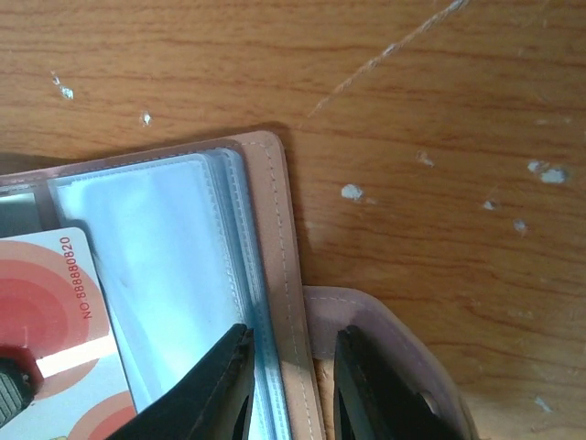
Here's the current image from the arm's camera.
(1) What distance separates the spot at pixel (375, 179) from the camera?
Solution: It's about 8.5 cm away.
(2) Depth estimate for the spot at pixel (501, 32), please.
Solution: Roughly 7.0 cm from the viewpoint.
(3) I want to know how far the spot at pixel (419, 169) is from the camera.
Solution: The depth is 8.1 cm.
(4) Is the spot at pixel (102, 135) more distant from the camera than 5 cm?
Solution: yes
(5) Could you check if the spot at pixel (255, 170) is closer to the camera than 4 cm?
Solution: no
